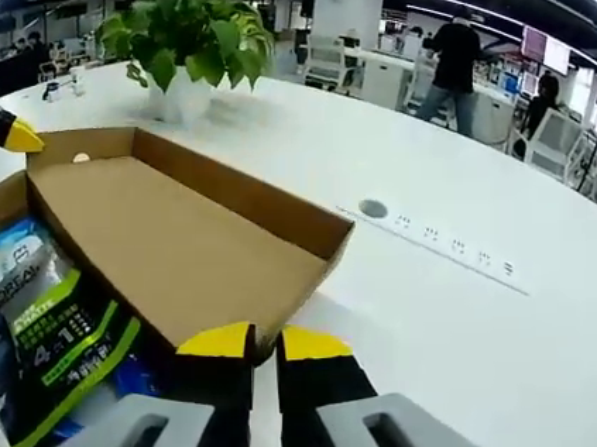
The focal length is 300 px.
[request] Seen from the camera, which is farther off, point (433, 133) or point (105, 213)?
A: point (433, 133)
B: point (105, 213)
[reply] A: point (433, 133)
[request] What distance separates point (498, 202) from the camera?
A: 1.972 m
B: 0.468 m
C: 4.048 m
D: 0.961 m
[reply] B: 0.468 m
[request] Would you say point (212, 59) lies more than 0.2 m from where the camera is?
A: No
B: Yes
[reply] B: Yes
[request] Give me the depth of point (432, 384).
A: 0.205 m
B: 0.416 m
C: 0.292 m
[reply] A: 0.205 m
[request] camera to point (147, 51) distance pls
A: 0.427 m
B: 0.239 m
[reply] A: 0.427 m
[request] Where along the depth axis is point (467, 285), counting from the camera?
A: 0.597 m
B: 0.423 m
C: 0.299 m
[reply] C: 0.299 m
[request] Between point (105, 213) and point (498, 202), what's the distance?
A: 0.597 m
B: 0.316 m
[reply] A: 0.597 m
